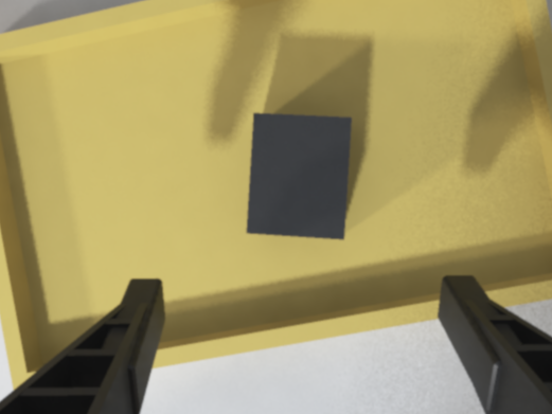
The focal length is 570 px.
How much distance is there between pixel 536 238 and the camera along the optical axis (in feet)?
0.558

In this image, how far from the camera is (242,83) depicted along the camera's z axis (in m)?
0.176

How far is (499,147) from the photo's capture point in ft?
0.560

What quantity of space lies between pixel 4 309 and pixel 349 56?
0.129 m

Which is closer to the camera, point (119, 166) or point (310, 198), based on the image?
point (310, 198)

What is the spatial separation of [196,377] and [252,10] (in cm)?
11.6

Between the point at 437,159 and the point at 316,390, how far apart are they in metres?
0.080

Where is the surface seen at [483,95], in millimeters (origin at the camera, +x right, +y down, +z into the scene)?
(62, -33, 171)

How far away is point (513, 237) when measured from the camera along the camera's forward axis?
17.1 centimetres

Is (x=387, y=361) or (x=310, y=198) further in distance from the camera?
(x=387, y=361)

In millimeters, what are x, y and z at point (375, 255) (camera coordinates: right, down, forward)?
(30, 15, 173)

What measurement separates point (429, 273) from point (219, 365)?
2.79 inches

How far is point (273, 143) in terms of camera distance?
0.156 metres

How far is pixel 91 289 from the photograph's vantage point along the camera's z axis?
17.9 cm

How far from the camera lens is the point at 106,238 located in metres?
0.179

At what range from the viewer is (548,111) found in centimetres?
16.0

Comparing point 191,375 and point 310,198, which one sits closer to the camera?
point 310,198
